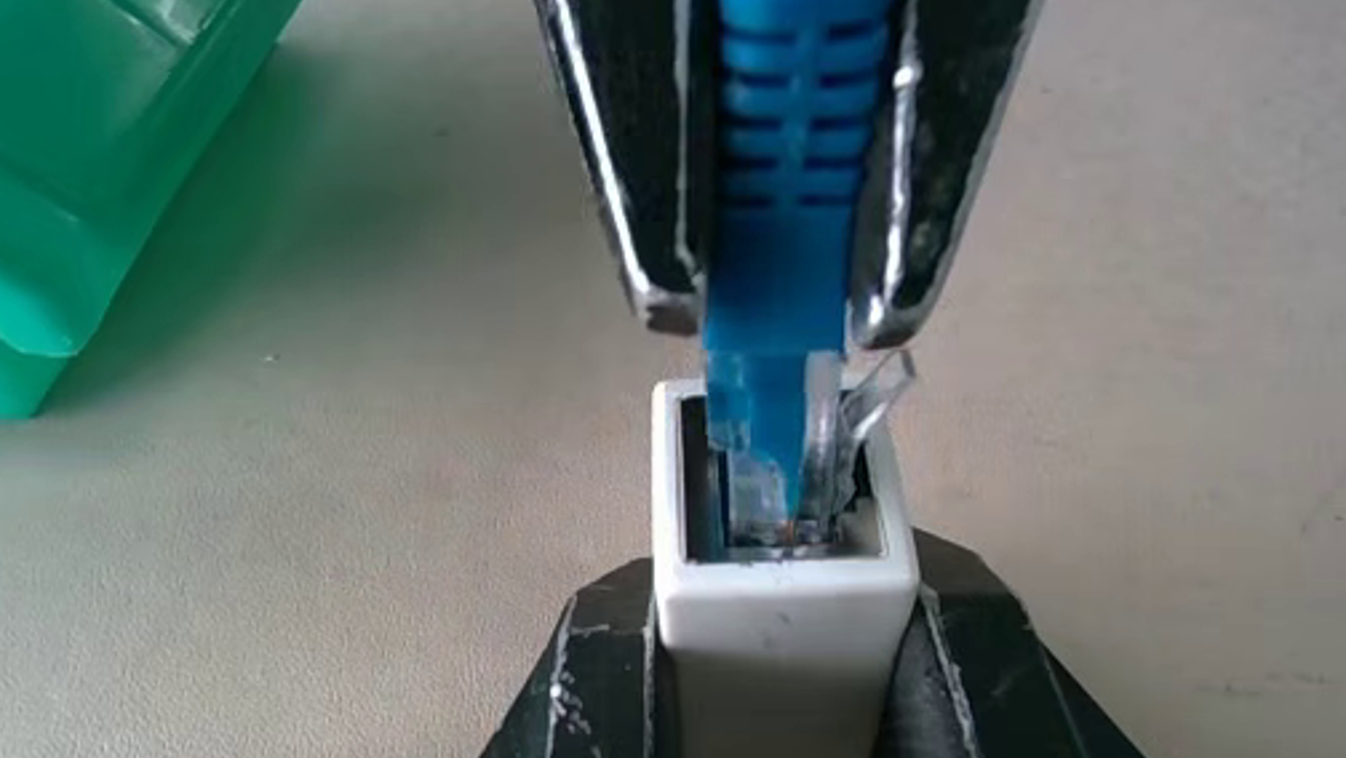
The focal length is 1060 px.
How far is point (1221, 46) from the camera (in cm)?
15.9
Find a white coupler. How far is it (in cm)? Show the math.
Location: (786, 655)
Edge pixels: (655, 593), (917, 593)
Apparent size = 917 - 655 = 262 px
Actual size: about 1.8 cm
Depth = focal length * actual size / apparent size = 1060 * 1.8 / 262 = 7.3 cm
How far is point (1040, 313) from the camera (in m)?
0.127
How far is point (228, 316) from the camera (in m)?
0.139
